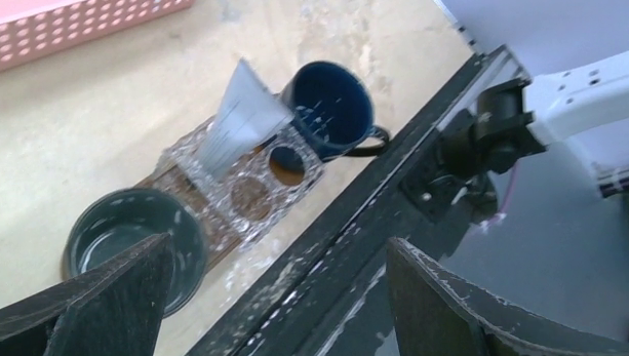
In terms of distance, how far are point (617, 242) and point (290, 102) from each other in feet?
2.162

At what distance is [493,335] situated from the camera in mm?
70

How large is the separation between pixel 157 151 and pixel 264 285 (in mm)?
171

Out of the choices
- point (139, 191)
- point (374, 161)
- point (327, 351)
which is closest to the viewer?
point (139, 191)

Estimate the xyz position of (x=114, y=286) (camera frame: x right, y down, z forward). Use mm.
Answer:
(-46, 25, 99)

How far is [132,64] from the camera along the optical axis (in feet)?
1.463

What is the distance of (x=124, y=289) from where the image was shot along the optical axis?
0.343 feet

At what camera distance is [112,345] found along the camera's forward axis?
9.8 cm

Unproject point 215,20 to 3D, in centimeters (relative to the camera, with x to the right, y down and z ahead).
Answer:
(-11.6, -18.5, 51.2)

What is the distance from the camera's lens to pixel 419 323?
10.7cm

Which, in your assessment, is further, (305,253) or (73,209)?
(305,253)

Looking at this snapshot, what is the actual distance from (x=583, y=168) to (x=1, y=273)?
0.837 meters

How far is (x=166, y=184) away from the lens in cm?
36.9

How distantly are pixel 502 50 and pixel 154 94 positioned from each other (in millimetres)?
604

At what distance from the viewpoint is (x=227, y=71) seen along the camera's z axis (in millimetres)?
497

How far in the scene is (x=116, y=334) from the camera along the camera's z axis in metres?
0.100

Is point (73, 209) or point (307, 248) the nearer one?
point (73, 209)

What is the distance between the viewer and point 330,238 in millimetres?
498

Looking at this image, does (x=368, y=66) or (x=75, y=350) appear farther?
(x=368, y=66)

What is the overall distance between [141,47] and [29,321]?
1.426 feet

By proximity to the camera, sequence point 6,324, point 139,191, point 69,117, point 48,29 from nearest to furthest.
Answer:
point 6,324 < point 139,191 < point 48,29 < point 69,117

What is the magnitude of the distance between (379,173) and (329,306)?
0.180 metres

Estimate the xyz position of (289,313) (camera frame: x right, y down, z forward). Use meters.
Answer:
(-0.025, 0.135, 0.443)
